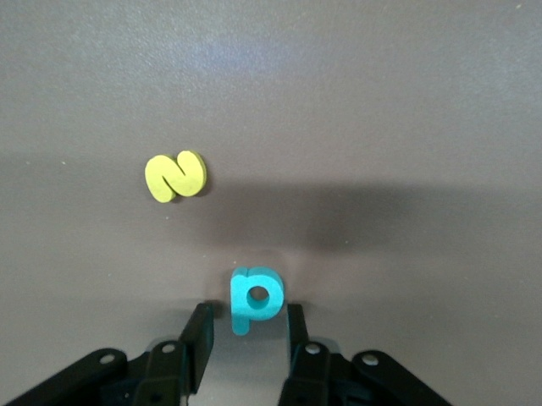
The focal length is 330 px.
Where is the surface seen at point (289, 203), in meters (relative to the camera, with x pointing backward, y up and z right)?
(-0.150, 0.000, 0.007)

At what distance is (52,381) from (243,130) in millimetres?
110

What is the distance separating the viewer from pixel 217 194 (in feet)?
0.488

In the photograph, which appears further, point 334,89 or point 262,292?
point 262,292

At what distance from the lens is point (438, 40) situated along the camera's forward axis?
134 millimetres

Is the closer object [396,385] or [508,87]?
[396,385]

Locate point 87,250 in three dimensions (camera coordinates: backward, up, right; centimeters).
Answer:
(-15.5, -2.2, -8.8)

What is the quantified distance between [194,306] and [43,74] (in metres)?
0.123

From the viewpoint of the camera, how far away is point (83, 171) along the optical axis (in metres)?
0.146

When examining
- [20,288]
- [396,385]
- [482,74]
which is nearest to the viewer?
[396,385]

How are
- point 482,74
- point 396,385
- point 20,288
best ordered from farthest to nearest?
point 20,288 → point 482,74 → point 396,385

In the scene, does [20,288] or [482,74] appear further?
[20,288]

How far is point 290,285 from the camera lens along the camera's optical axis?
6.25 inches

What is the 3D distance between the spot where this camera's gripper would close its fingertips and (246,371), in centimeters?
2.9

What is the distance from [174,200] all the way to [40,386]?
0.265 feet

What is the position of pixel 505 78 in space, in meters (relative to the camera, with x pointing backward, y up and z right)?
(-0.137, 0.053, 0.098)

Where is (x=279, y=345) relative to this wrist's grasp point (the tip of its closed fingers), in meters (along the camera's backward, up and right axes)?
(-0.003, -0.012, 0.014)

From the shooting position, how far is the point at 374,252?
0.155 m

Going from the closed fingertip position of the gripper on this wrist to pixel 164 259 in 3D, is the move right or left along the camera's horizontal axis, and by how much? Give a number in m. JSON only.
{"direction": "left", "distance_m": 0.041}

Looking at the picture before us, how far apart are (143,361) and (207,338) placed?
0.122 feet

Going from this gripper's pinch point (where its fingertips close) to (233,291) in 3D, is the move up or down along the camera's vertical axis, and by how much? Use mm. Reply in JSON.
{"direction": "up", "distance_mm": 20}

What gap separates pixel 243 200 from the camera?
0.490 feet

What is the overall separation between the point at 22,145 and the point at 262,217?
11.1cm

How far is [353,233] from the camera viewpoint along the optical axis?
0.153 metres

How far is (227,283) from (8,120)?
121 millimetres

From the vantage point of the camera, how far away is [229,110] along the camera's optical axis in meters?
0.140

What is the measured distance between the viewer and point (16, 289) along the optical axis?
0.159m
